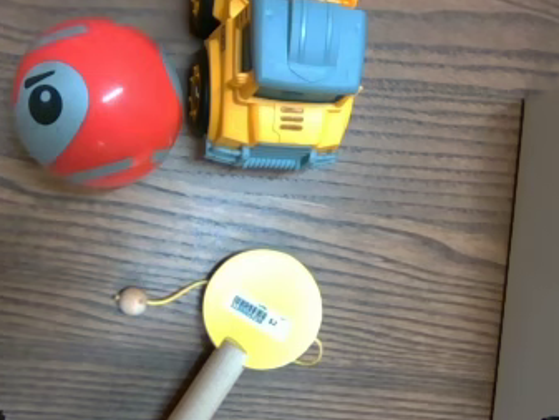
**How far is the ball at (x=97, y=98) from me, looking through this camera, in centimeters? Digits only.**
16.8

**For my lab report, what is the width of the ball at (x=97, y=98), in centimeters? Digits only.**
5.4

